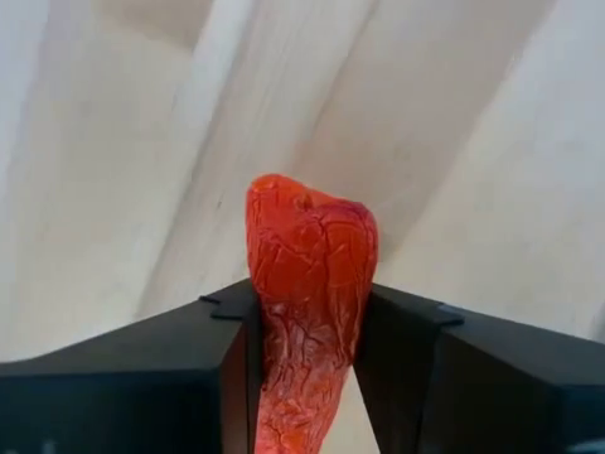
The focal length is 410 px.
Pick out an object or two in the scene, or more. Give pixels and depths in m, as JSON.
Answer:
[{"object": "red chili", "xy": [309, 296], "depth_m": 0.086}]

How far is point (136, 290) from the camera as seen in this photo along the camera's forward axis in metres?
0.151

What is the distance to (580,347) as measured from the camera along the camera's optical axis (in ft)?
0.183

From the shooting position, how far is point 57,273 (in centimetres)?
14.9

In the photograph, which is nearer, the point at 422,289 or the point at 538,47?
the point at 538,47

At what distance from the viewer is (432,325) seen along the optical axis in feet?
0.216

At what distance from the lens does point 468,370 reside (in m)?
0.057

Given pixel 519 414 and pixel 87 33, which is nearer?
pixel 519 414

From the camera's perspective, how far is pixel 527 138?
0.443 feet

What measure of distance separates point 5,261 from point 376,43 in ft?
0.504

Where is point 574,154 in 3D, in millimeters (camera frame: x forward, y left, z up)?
(137, -87, 23)

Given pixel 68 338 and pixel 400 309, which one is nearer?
pixel 400 309

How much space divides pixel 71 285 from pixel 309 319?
0.110 meters

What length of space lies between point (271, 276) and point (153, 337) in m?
0.034

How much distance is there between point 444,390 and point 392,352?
0.017m

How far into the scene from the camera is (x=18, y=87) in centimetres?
12.9

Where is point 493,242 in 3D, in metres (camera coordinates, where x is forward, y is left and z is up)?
(0.145, -0.066, -0.006)

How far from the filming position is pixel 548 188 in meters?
0.140
